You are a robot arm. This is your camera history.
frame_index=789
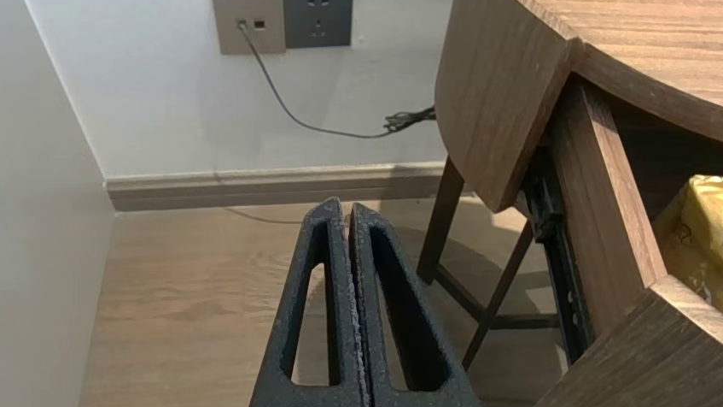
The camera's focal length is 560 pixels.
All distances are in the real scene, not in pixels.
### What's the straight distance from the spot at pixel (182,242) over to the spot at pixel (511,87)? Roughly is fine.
25in

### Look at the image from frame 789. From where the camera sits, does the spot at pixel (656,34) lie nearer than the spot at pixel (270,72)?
Yes

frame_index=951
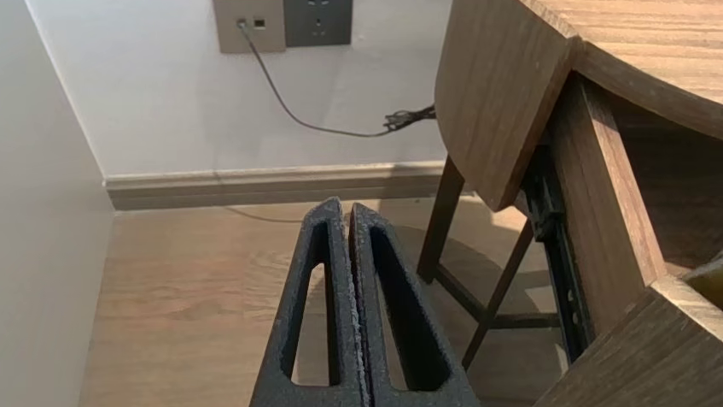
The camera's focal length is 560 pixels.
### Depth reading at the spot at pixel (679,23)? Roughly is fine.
13in

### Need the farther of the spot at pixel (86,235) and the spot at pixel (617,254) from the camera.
The spot at pixel (86,235)

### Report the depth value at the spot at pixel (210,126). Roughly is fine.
31in

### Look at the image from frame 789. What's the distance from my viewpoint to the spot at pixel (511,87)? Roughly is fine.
14in

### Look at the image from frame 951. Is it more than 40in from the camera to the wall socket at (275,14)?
No

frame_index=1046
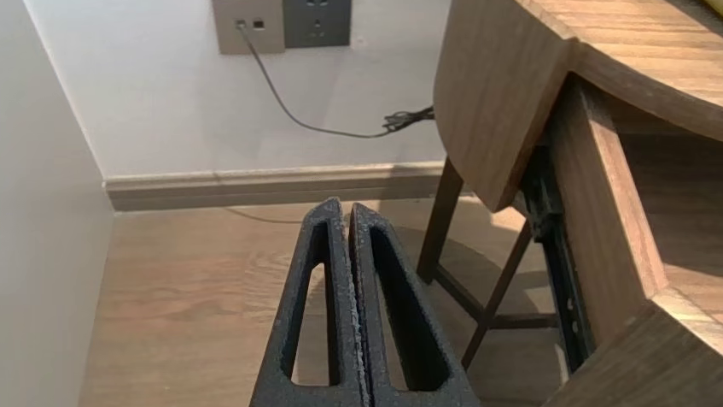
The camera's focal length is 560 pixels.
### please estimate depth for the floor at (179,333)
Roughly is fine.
29in

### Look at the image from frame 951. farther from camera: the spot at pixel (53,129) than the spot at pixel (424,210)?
No

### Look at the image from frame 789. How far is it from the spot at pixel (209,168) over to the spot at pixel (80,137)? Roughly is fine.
8in

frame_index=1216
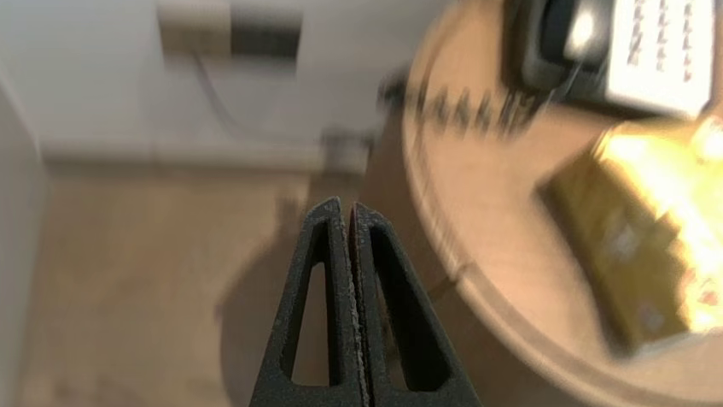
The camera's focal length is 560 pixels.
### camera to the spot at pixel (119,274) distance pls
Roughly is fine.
33in

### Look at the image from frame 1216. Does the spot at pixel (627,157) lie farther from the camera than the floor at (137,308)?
No

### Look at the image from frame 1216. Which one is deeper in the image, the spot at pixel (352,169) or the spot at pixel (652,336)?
The spot at pixel (352,169)

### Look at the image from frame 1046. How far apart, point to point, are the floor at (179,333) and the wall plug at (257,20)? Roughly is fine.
17in

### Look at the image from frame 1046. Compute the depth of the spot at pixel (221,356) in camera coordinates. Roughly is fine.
29in

